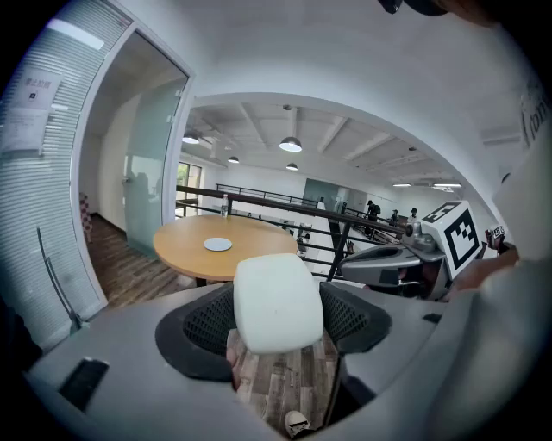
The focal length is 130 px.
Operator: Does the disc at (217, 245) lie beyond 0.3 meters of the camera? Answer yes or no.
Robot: yes
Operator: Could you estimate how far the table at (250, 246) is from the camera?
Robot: about 0.75 meters
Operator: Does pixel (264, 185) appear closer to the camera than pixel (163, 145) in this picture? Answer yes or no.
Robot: no
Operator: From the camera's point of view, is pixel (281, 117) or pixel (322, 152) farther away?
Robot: pixel (322, 152)
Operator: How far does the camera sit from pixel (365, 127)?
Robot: about 3.15 meters
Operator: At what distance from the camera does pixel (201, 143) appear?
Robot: about 4.21 meters
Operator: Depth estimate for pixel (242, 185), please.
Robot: about 7.23 meters
